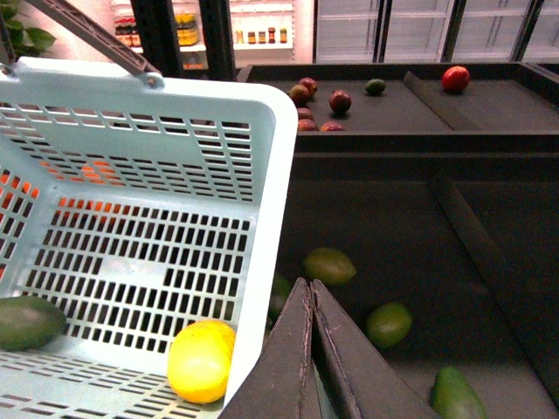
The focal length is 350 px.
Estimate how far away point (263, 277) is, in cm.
23.1
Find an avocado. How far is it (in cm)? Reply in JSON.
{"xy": [31, 320], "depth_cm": 37.2}
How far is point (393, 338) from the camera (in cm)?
51.2
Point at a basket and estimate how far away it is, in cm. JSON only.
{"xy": [144, 189], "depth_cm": 45.7}
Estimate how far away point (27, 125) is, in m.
0.358
